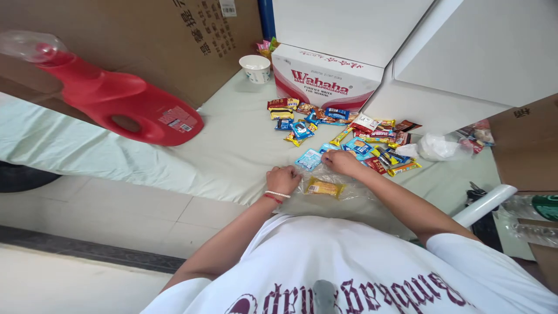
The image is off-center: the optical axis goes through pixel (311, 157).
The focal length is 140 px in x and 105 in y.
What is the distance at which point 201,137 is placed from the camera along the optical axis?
45.4 centimetres

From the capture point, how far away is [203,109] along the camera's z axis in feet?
1.640

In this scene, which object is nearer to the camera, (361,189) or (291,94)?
(361,189)

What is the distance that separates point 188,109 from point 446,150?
0.886 meters

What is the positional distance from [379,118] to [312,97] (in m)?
0.273

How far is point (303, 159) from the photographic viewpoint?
457 mm

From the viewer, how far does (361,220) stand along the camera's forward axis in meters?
0.405

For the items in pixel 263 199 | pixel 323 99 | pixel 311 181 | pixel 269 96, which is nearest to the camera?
pixel 263 199

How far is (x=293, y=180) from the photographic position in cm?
36.8

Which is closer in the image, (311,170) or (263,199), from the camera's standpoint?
(263,199)

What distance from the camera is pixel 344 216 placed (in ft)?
1.329

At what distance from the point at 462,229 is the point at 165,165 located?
750 millimetres

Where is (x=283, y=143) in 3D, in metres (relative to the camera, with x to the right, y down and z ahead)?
(-0.097, -0.063, 0.477)

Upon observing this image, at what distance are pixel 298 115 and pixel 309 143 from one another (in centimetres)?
16.2

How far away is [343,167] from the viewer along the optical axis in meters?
0.347

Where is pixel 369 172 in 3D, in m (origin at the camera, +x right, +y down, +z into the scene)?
(0.140, 0.047, 0.331)

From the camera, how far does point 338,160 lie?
0.358m

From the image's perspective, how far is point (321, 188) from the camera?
0.391 m

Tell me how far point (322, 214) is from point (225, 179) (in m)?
0.317

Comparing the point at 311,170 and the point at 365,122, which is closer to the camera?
the point at 311,170

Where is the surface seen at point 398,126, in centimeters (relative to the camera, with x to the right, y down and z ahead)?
(33.4, -15.3, 52.7)

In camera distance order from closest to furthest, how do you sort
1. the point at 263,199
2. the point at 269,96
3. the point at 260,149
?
1. the point at 263,199
2. the point at 260,149
3. the point at 269,96

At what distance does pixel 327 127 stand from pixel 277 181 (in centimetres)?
33.1
